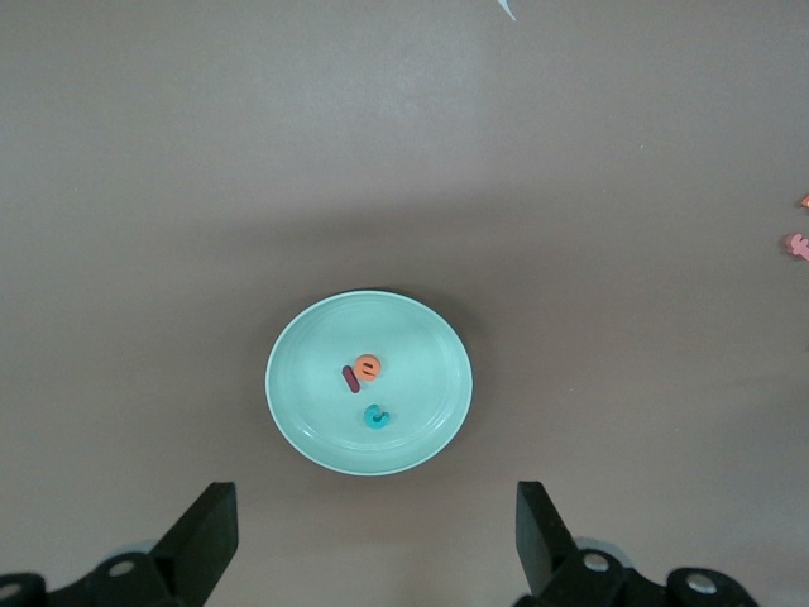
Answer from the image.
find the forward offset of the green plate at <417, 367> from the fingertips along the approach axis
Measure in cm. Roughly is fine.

about 32 centimetres

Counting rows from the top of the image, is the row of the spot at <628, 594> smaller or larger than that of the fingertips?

larger

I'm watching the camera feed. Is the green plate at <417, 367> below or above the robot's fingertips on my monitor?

above

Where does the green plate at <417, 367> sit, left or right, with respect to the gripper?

right

